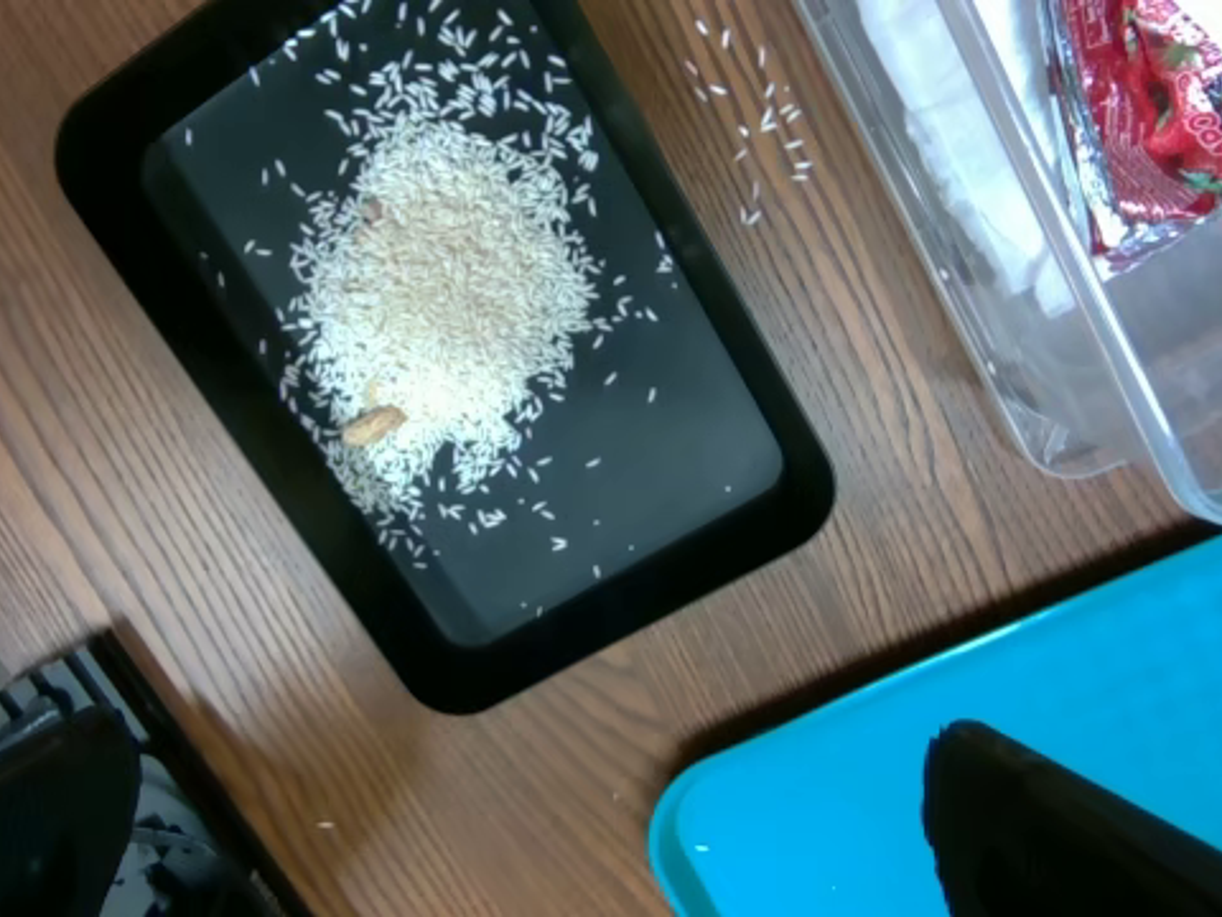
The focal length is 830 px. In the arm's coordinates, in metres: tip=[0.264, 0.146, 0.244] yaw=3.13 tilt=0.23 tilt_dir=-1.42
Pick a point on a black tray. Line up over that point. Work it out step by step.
Black tray: at (703, 497)
Going straight down, the gripper lands at: (558, 406)
Offset right in the picture ≈ 0.061 m
Offset up in the picture ≈ -0.038 m
Picture right, in the arm's axes = (cos(yaw), sin(yaw)) = (cos(3.13), sin(3.13)) = (-1.000, 0.012)
Picture up, in the arm's axes = (-sin(yaw), cos(yaw)) = (-0.012, -1.000)
Move = offset right × picture right + offset up × picture up = 0.061 × (-1.000, 0.012) + (-0.038) × (-0.012, -1.000) = (-0.061, 0.039) m
Goal = tip + move = (0.264, 0.146) + (-0.061, 0.039) = (0.203, 0.185) m
Length of the move = √((-0.061)² + 0.039²) = 0.072 m
Lined up already (within 0.02 m)? 0.072 ≥ 0.02, so no
